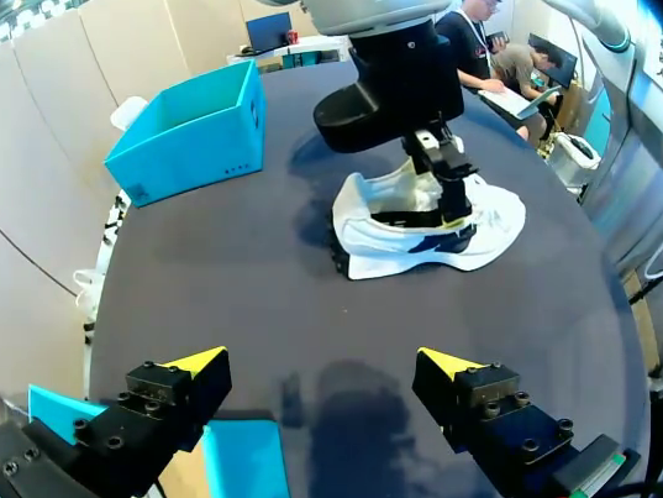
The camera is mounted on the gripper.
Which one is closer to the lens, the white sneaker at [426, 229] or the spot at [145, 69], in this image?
the white sneaker at [426, 229]
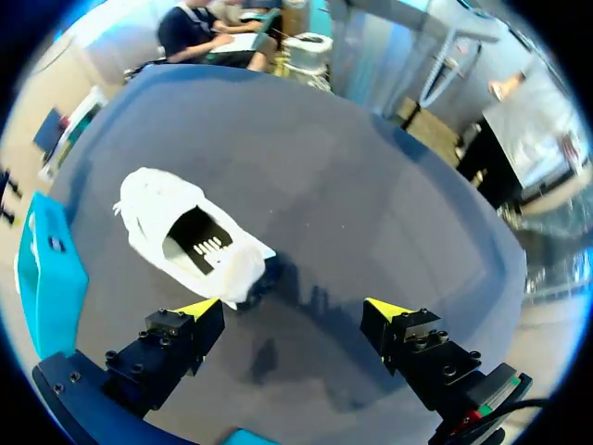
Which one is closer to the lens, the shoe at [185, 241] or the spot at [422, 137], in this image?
the shoe at [185, 241]
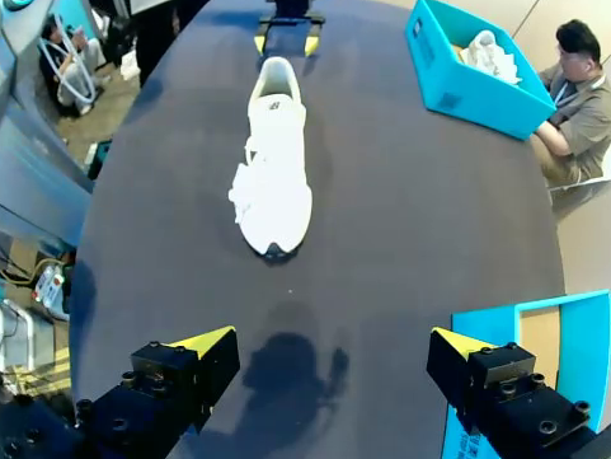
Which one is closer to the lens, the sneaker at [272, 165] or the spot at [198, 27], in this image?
the sneaker at [272, 165]
